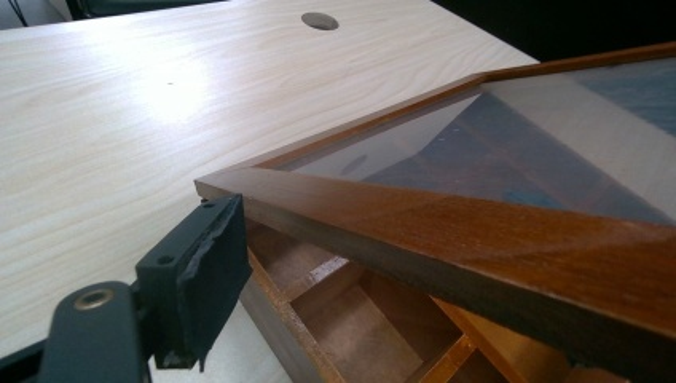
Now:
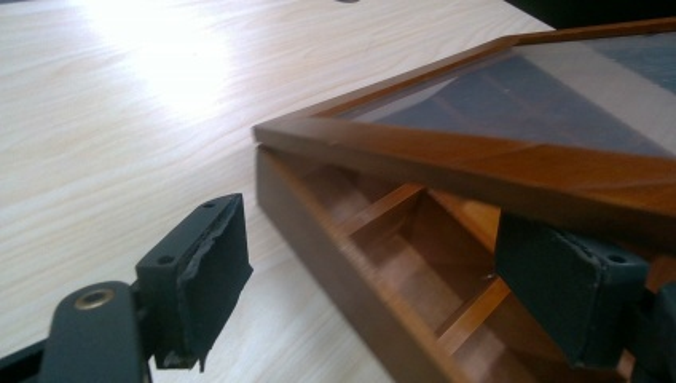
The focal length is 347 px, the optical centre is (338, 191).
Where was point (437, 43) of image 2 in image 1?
[414, 70]
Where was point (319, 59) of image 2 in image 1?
[296, 87]
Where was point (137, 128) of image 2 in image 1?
[108, 161]
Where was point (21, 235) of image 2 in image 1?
out of view
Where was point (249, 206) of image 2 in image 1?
hidden
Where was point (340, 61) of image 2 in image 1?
[317, 89]
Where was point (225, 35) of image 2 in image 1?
[202, 64]
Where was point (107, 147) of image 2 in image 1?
[75, 182]
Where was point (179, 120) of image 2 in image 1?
[151, 152]
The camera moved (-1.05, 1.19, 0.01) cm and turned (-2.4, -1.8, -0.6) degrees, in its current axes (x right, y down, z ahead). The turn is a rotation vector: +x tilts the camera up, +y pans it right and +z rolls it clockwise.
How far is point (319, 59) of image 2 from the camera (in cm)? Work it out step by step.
In image 1: (296, 87)
Lens distortion: small
Without the rotation = (296, 87) rotated by (2.4, 1.8, 0.6) degrees = (308, 71)
Disparity in y = 71 − 59 = 12 px
Pixels from centre = 71 − 191 = -120 px
Depth = (focal length × move down − pixels from centre × move ahead) / disparity = (347 × 1.19 − (-120) × 0.01) / 12 = (412.93 − (-1.2)) / 12 = 414.13 / 12 = 34.5 cm
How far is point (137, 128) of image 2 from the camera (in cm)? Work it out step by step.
In image 1: (108, 161)
Lens distortion: small
Without the rotation = (108, 161) rotated by (2.4, 1.8, 0.6) degrees = (123, 145)
Disparity in y = 145 − 128 = 17 px
Pixels from centre = 145 − 191 = -46 px
Depth = (focal length × move down − pixels from centre × move ahead) / disparity = (347 × 1.19 − (-46) × 0.01) / 17 = (412.93 − (-0.46)) / 17 = 413.39 / 17 = 24.3 cm
